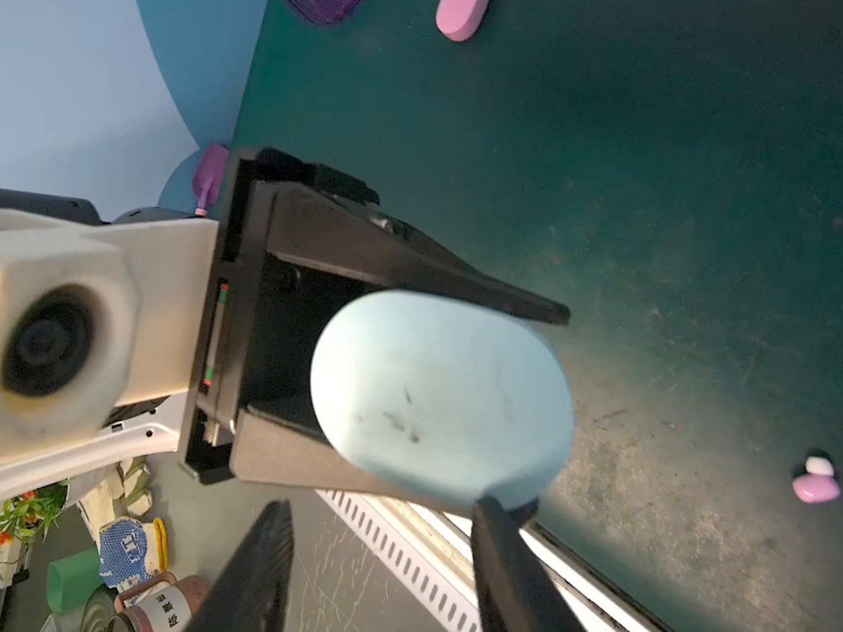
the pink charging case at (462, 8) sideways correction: right by 8 cm
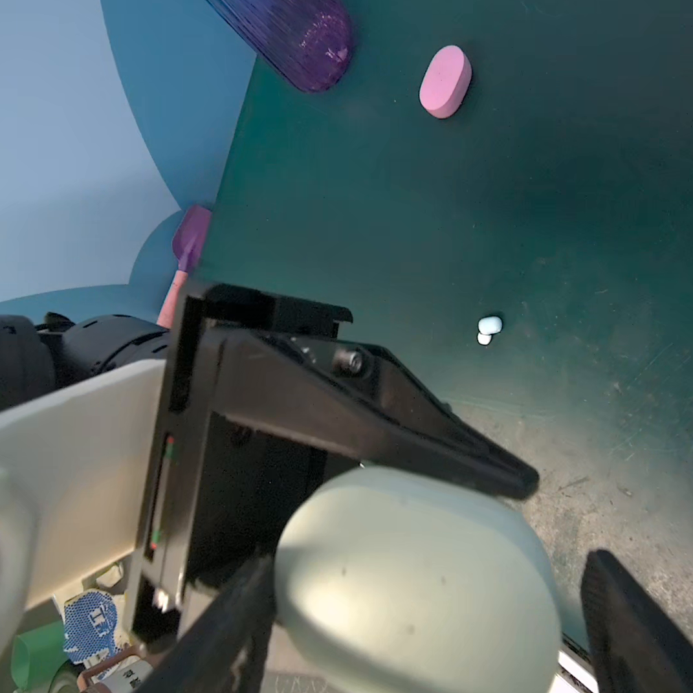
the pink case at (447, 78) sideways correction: right by 3 cm
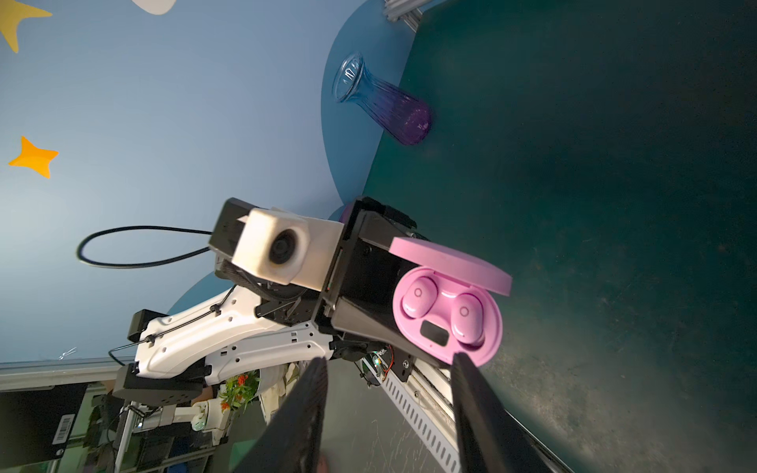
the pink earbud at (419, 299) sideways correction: right by 2 cm
